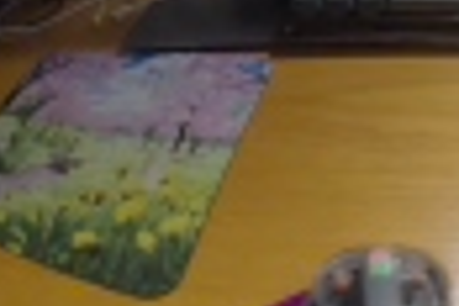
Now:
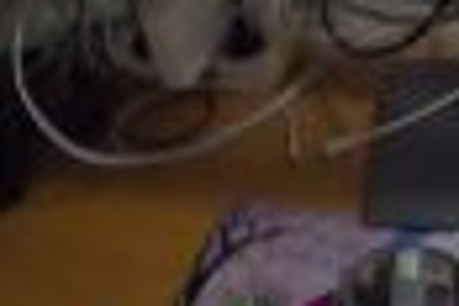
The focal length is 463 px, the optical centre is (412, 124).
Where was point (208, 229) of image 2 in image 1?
[30, 66]
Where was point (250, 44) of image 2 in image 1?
out of view
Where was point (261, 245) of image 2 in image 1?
[55, 71]
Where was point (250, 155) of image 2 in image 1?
[70, 26]
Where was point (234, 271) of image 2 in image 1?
[35, 86]
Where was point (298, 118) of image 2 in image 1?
[108, 3]
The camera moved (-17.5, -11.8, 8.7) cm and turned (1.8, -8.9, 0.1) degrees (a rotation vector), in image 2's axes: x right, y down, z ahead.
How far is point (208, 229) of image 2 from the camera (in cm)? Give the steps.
In image 1: (30, 66)
Lens distortion: too large to triangulate
Depth by eye ≈ 30.1 cm
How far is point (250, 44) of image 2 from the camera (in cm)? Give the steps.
In image 1: out of view, so can't triangulate
Depth by eye ≈ 43.0 cm
